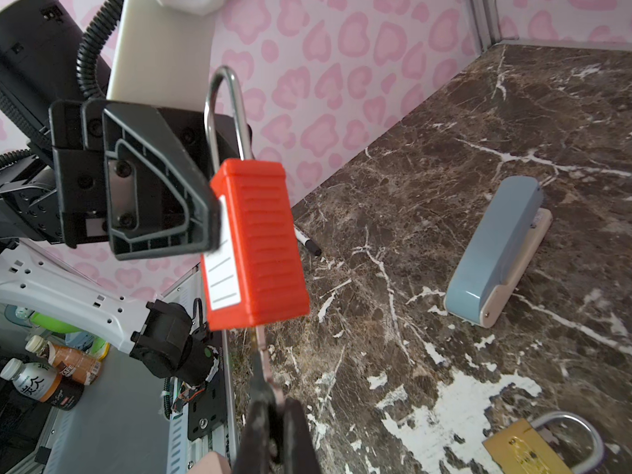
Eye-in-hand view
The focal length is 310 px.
<question>I'd like to know the width of the blue-grey stapler at [497, 251]. Use inches.</question>
<answer>2.7</answer>
<question>Figure out the length of the blue-grey stapler at [497, 251]. Use inches.</question>
<answer>5.9</answer>
<question>Which object lies further away from the lens, the blue-grey stapler at [497, 251] or the padlock at [254, 242]?</question>
<answer>blue-grey stapler</answer>
